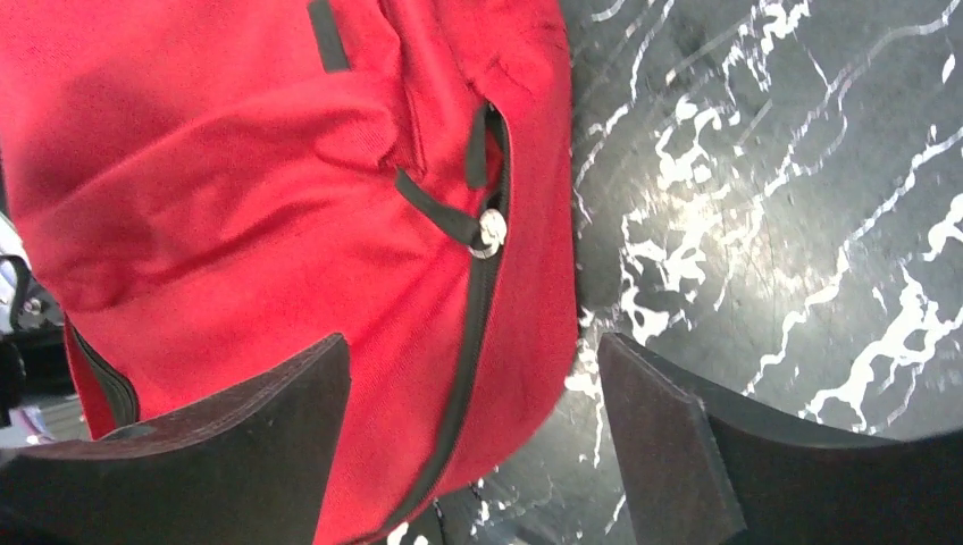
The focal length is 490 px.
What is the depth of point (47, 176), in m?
0.243
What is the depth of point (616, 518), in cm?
27.8
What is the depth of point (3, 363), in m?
0.359
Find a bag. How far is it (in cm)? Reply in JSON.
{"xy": [228, 172], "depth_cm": 23.7}
